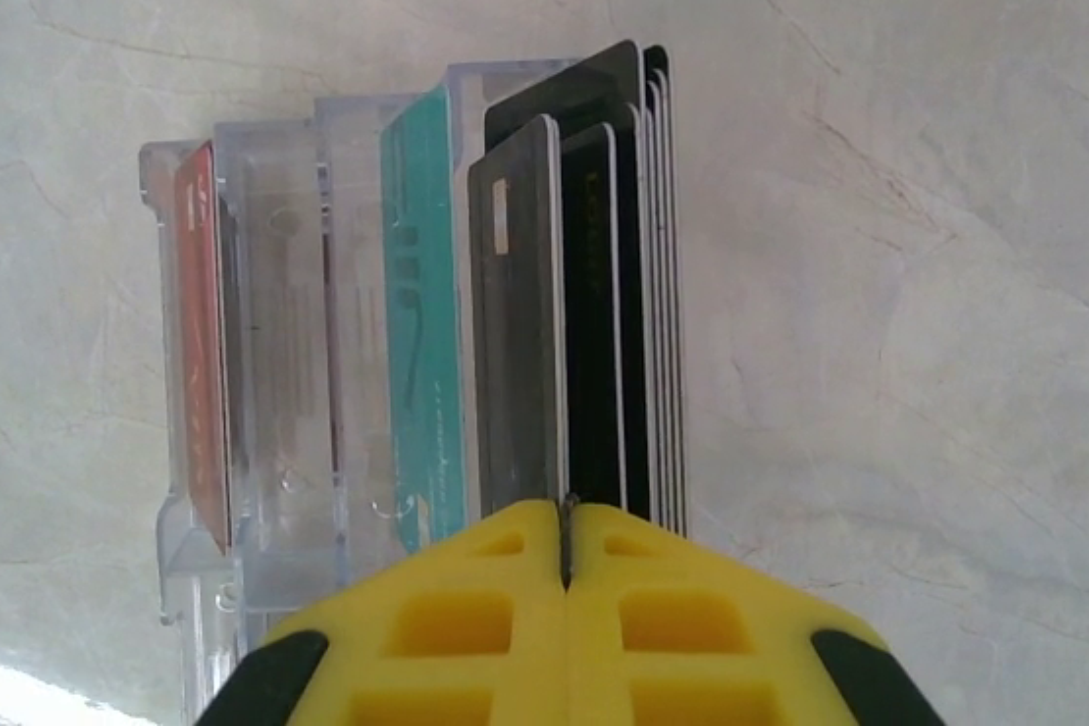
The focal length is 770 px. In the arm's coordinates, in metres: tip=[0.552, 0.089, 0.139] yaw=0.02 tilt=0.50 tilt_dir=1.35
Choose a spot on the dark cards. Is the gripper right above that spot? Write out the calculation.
Dark cards: at (613, 275)
Spot straight below the gripper: (553, 514)
Gap right in the image ≈ 0.009 m
Gap up in the image ≈ 0.033 m
Image right, in the arm's axes = (cos(yaw), sin(yaw)) = (cos(0.02), sin(0.02)) = (1.000, 0.020)
Image up, in the arm's axes = (-sin(yaw), cos(yaw)) = (-0.020, 1.000)
Move = gap right · image right + gap up · image up = 0.009 · (1.000, 0.020) + 0.033 · (-0.020, 1.000) = (0.008, 0.033) m
Target = tip + move = (0.552, 0.089) + (0.008, 0.033) = (0.560, 0.122) m
Length of the move = √(0.008² + 0.033²) = 0.034 m
Lined up (within 0.02 m)? 0.034 ≥ 0.02, so no
